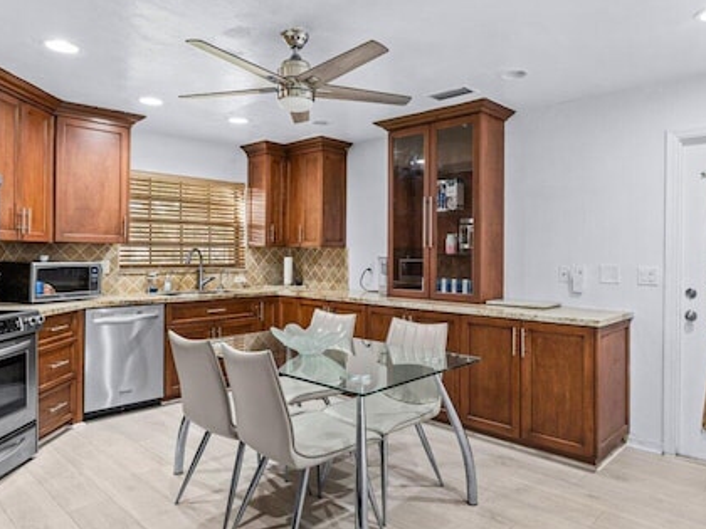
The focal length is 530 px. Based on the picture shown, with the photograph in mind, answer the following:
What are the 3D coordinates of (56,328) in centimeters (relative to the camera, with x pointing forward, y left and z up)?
(370, 202, -43)

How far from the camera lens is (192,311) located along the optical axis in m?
4.52

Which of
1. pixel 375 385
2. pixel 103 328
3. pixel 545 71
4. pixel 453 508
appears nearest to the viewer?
pixel 375 385

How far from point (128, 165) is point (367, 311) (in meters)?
2.30

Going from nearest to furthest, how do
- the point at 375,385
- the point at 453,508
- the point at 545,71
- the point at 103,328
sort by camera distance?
1. the point at 375,385
2. the point at 453,508
3. the point at 545,71
4. the point at 103,328

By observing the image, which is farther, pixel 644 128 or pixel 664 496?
pixel 644 128

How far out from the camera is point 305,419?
2.69m

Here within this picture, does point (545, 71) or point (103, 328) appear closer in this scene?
point (545, 71)

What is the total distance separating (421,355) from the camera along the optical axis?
2866mm

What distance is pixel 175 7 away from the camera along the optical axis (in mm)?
2423

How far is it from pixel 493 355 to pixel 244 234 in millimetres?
3008

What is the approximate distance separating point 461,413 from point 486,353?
512 millimetres

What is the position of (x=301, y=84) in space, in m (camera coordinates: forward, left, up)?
(2.46, 0.24, 0.84)

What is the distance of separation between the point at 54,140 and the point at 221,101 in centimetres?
128

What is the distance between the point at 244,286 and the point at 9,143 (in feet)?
8.17

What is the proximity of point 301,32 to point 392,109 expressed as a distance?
1658mm

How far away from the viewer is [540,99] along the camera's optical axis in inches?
150

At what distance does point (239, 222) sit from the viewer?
5.57 m

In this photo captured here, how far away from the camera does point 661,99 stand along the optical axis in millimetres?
3407

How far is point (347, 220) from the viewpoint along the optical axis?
549cm

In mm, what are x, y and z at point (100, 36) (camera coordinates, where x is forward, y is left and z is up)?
(2763, 1316, 1194)

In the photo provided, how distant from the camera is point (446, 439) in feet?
12.1

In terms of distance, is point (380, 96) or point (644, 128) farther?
point (644, 128)
